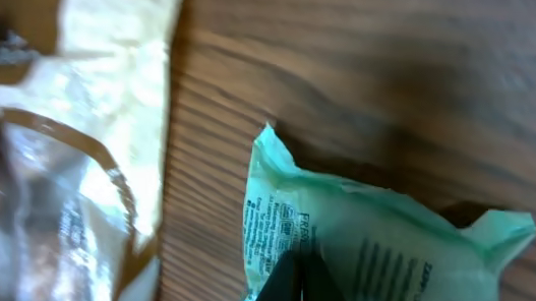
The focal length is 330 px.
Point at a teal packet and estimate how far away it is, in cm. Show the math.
Position in the image: (416, 267)
Edge pixels: (243, 225), (520, 251)
Apparent size = sqrt((520 - 243)^2 + (251 - 225)^2) = 278 px
True size: about 7.9 cm
Depth = focal length * true size / apparent size = 330 * 7.9 / 278 = 9.4 cm
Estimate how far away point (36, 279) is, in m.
0.120
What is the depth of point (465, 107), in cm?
9.4
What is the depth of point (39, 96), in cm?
11.1
